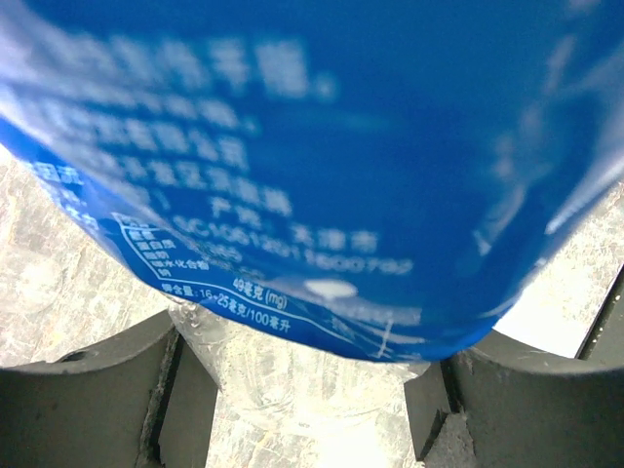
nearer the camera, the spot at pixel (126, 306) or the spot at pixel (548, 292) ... The spot at pixel (548, 292)
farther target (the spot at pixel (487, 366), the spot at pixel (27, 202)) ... The spot at pixel (27, 202)
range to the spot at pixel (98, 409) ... 6.1 centimeters
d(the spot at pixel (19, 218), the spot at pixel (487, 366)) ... 59.6 centimeters
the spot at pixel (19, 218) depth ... 49.0 centimeters
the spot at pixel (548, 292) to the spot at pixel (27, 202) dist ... 61.7 centimeters
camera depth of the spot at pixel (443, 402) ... 8.4 centimeters
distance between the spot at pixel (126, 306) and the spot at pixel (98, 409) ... 40.0 centimeters
